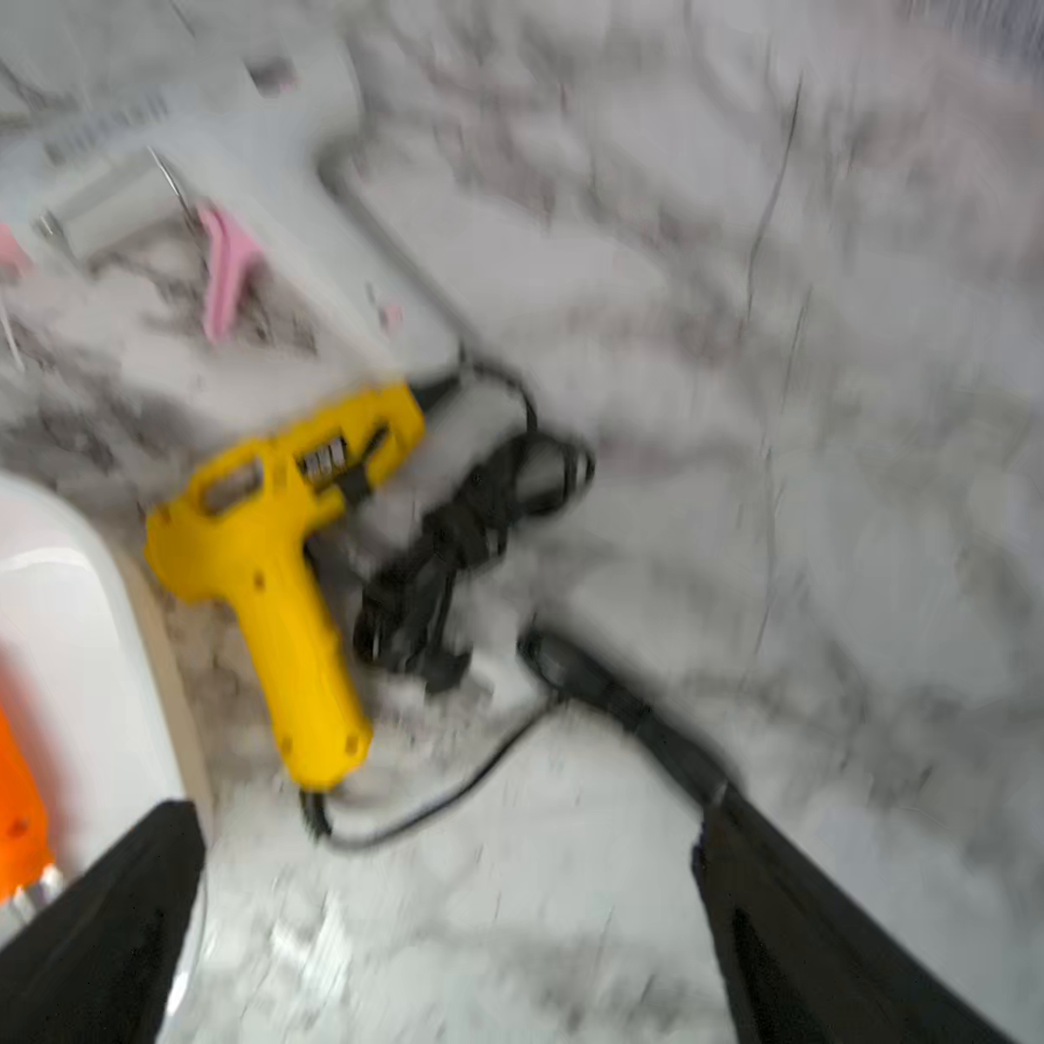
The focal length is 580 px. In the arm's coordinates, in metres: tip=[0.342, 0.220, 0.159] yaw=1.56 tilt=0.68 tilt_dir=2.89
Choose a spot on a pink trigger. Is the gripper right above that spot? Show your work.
Pink trigger: pixel (232, 255)
Going straight down, the gripper lands at: (387, 713)
Gap right in the picture ≈ -0.069 m
Gap up in the picture ≈ 0.167 m
Picture right, in the arm's axes = (cos(yaw), sin(yaw)) = (cos(1.56), sin(1.56)) = (0.011, 1.000)
Picture up, in the arm's axes = (-sin(yaw), cos(yaw)) = (-1.000, 0.011)
Move = gap right × picture right + gap up × picture up = -0.069 × (0.011, 1.000) + 0.167 × (-1.000, 0.011) = (-0.168, -0.067) m
Target = tip + move = (0.342, 0.220) + (-0.168, -0.067) = (0.174, 0.153) m
Distance to move = √((-0.168)² + (-0.067)²) = 0.181 m
Lined up (within 0.02 m)? 0.181 ≥ 0.02, so no
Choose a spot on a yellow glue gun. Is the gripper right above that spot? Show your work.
Yellow glue gun: pixel (226, 538)
Going straight down, the gripper lands at: (387, 713)
Gap right in the picture ≈ -0.063 m
Gap up in the picture ≈ 0.061 m
Picture right, in the arm's axes = (cos(yaw), sin(yaw)) = (cos(1.56), sin(1.56)) = (0.011, 1.000)
Picture up, in the arm's axes = (-sin(yaw), cos(yaw)) = (-1.000, 0.011)
Move = gap right × picture right + gap up × picture up = -0.063 × (0.011, 1.000) + 0.061 × (-1.000, 0.011) = (-0.062, -0.062) m
Target = tip + move = (0.342, 0.220) + (-0.062, -0.062) = (0.280, 0.158) m
Distance to move = √((-0.062)² + (-0.062)²) = 0.088 m
Lined up (within 0.02 m)? 0.088 ≥ 0.02, so no
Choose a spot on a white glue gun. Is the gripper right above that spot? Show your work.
White glue gun: pixel (209, 146)
Going straight down, the gripper lands at: (387, 713)
Gap right in the picture ≈ -0.077 m
Gap up in the picture ≈ 0.200 m
Picture right, in the arm's axes = (cos(yaw), sin(yaw)) = (cos(1.56), sin(1.56)) = (0.011, 1.000)
Picture up, in the arm's axes = (-sin(yaw), cos(yaw)) = (-1.000, 0.011)
Move = gap right × picture right + gap up × picture up = -0.077 × (0.011, 1.000) + 0.200 × (-1.000, 0.011) = (-0.201, -0.075) m
Target = tip + move = (0.342, 0.220) + (-0.201, -0.075) = (0.141, 0.145) m
Distance to move = √((-0.201)² + (-0.075)²) = 0.215 m
Lined up (within 0.02 m)? 0.215 ≥ 0.02, so no
